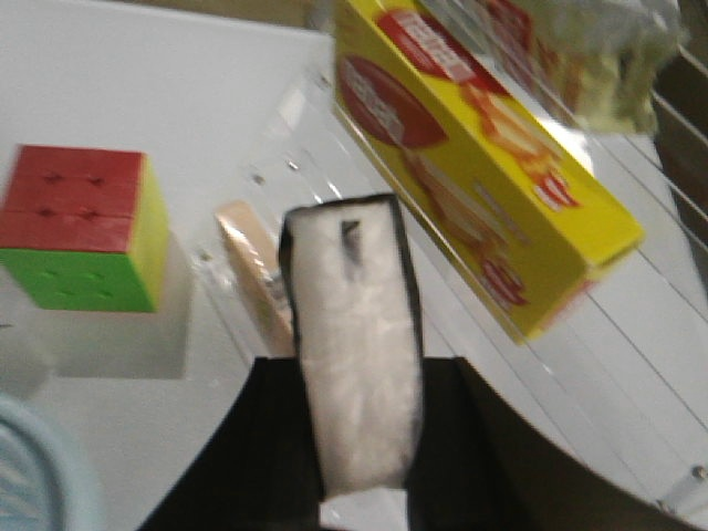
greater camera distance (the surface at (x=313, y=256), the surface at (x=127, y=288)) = the surface at (x=127, y=288)
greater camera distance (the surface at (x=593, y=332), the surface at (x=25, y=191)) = the surface at (x=593, y=332)
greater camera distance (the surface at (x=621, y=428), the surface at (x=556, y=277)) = the surface at (x=621, y=428)
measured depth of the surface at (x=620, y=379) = 0.460 metres
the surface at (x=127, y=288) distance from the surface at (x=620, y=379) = 0.401 metres
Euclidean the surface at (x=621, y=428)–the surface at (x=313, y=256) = 0.431 metres
